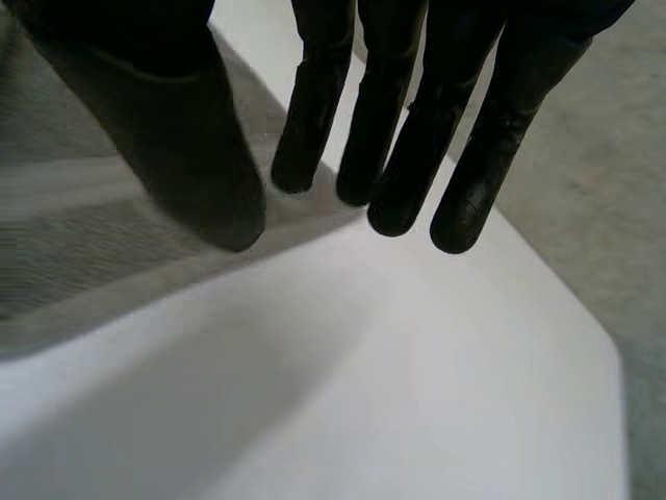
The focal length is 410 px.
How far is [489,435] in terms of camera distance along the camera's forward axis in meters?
0.325

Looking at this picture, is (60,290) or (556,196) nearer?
(60,290)

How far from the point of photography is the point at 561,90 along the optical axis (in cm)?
57.8

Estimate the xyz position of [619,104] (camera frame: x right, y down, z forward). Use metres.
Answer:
(0.392, -0.192, 0.548)

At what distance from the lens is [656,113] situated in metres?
0.530

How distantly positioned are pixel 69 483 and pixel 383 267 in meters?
0.271

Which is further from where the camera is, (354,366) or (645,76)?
(645,76)

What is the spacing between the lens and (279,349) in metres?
0.255

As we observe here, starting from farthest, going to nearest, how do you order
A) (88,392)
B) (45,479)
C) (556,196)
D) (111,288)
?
(556,196) > (111,288) > (88,392) > (45,479)

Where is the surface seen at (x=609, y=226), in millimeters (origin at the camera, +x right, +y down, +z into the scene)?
(413, -30, 600)

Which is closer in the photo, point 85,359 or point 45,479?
point 45,479

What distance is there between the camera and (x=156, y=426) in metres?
0.189

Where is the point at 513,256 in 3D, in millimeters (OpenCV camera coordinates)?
(263, 15, 584)

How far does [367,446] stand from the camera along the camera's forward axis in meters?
0.251

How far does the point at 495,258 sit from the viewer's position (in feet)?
1.761

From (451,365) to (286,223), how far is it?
0.598 feet

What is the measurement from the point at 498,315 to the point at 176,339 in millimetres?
354

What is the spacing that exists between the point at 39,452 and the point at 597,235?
0.694 m

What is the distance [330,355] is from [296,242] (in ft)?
0.311

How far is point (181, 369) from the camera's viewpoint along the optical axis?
21.1 centimetres

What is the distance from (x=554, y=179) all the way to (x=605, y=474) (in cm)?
39.9

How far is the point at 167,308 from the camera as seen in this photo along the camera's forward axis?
0.226m

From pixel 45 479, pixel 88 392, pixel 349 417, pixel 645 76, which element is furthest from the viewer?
pixel 645 76
